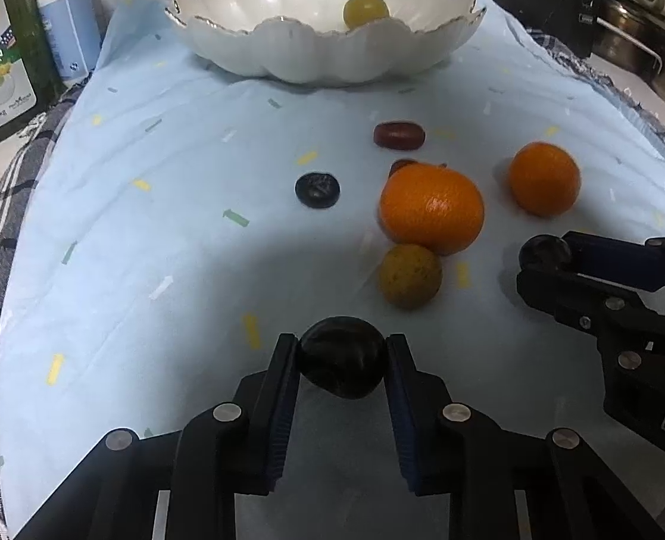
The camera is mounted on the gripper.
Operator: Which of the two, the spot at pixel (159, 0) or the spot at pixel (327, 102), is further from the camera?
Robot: spot at pixel (159, 0)
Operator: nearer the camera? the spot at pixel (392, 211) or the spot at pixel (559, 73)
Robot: spot at pixel (392, 211)
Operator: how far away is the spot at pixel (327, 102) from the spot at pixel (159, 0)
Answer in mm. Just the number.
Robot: 277
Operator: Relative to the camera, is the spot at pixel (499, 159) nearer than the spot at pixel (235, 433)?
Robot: no
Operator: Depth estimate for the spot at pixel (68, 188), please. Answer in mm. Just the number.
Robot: 190
